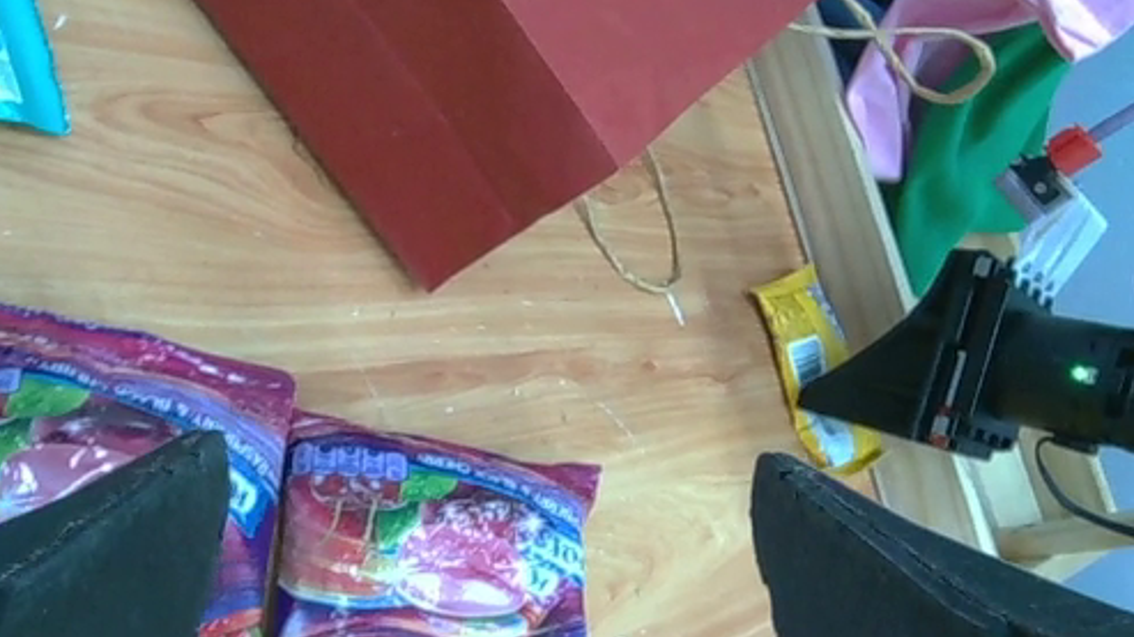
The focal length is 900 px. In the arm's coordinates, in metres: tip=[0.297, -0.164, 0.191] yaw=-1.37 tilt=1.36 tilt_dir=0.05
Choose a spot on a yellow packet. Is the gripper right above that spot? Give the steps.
Yellow packet: pixel (806, 329)
Spot straight below the gripper: (149, 598)
Error right in the picture ≈ 0.347 m
Error up in the picture ≈ 0.198 m
Picture right, in the arm's axes = (cos(yaw), sin(yaw)) = (cos(-1.37), sin(-1.37)) = (0.199, -0.980)
Picture up, in the arm's axes = (-sin(yaw), cos(yaw)) = (0.980, 0.199)
Move = error right × picture right + error up × picture up = 0.347 × (0.199, -0.980) + 0.198 × (0.980, 0.199) = (0.263, -0.301) m
Target = tip + move = (0.297, -0.164) + (0.263, -0.301) = (0.560, -0.465) m
Distance to move = √(0.263² + (-0.301)²) = 0.400 m
Lined up (within 0.02 m)? 0.400 ≥ 0.02, so no
